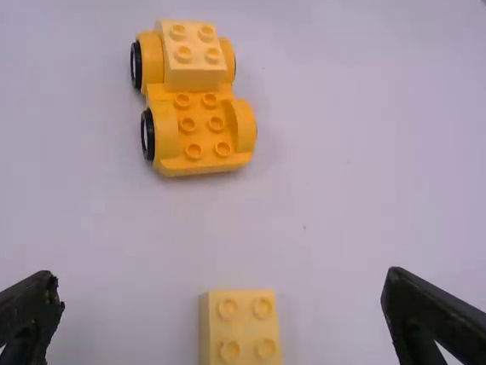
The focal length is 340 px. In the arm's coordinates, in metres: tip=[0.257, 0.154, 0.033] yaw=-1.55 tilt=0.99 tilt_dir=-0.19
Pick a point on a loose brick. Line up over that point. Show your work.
Loose brick: at (240, 329)
Spot straight below the gripper: (175, 313)
Offset right in the image ≈ 0.025 m
Offset up in the image ≈ -0.008 m
Image right, in the arm's axes = (cos(yaw), sin(yaw)) = (cos(-1.55), sin(-1.55)) = (0.021, -1.000)
Image up, in the arm's axes = (-sin(yaw), cos(yaw)) = (1.000, 0.021)
Move = offset right · image right + offset up · image up = 0.025 · (0.021, -1.000) + (-0.008) · (1.000, 0.021) = (-0.007, -0.025) m
Target = tip + move = (0.257, 0.154) + (-0.007, -0.025) = (0.250, 0.129) m
Length of the move = √((-0.007)² + (-0.025)²) = 0.026 m
Lined up to begin with (within 0.02 m)? 0.026 ≥ 0.02, so no
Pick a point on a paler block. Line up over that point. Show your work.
Paler block: at (196, 72)
Spot straight below the gripper: (175, 313)
Offset right in the image ≈ -0.002 m
Offset up in the image ≈ 0.113 m
Image right, in the arm's axes = (cos(yaw), sin(yaw)) = (cos(-1.55), sin(-1.55)) = (0.021, -1.000)
Image up, in the arm's axes = (-sin(yaw), cos(yaw)) = (1.000, 0.021)
Move = offset right · image right + offset up · image up = -0.002 · (0.021, -1.000) + 0.113 · (1.000, 0.021) = (0.113, 0.004) m
Target = tip + move = (0.257, 0.154) + (0.113, 0.004) = (0.370, 0.158) m
Length of the move = √(0.113² + 0.004²) = 0.113 m
Lined up to begin with (within 0.02 m)? 0.113 ≥ 0.02, so no
